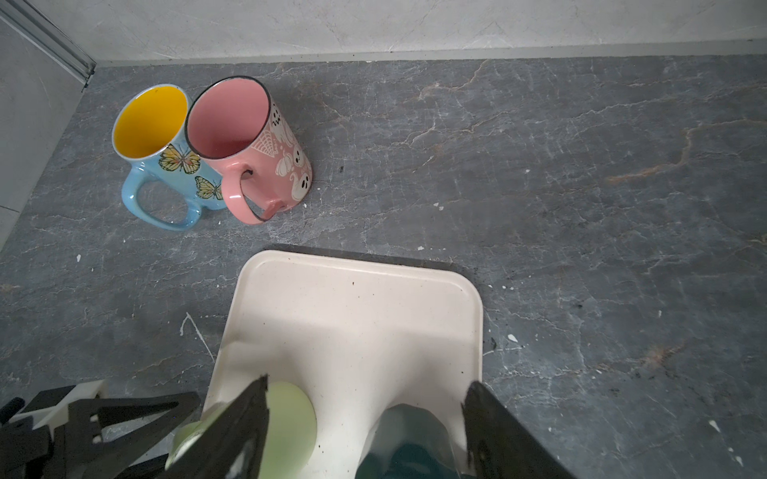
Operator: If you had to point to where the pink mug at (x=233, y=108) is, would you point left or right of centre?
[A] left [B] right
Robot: A
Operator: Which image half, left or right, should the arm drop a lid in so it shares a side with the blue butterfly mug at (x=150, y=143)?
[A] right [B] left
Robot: B
